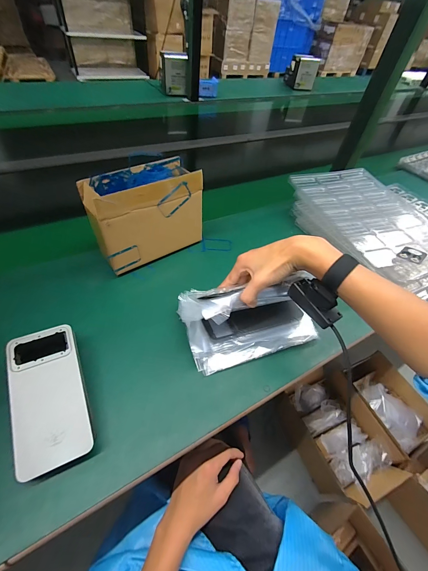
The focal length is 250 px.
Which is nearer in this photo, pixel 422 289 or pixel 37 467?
pixel 37 467

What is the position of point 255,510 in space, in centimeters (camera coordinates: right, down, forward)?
(6.4, 34.2, 38.5)

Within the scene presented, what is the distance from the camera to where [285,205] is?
0.672 meters

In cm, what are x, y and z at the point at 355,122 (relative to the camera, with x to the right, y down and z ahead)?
(32.9, -38.2, 59.0)

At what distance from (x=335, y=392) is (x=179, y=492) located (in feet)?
2.591

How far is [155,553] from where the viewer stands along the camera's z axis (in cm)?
33.7

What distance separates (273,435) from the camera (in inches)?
38.61

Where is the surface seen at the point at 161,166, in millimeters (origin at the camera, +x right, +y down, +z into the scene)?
(-97, -217, 460)

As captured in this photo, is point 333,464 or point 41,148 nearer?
point 333,464

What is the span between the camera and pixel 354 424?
87.7cm

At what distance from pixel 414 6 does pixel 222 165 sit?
2.044 m

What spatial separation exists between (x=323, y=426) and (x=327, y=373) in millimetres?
190

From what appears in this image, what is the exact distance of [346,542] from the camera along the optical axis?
723 millimetres

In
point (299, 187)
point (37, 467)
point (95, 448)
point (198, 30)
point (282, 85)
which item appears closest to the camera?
point (37, 467)

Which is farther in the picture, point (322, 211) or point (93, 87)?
point (93, 87)

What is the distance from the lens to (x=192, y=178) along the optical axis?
1.427 ft

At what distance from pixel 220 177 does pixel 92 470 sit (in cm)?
251.7

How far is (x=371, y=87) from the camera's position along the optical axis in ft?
1.766

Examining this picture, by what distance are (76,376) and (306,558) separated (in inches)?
15.46

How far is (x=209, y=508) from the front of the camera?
1.194 ft

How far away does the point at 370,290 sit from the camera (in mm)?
271

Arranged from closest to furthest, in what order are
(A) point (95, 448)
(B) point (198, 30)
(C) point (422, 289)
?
1. (A) point (95, 448)
2. (C) point (422, 289)
3. (B) point (198, 30)

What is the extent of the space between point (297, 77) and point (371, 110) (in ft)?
4.091
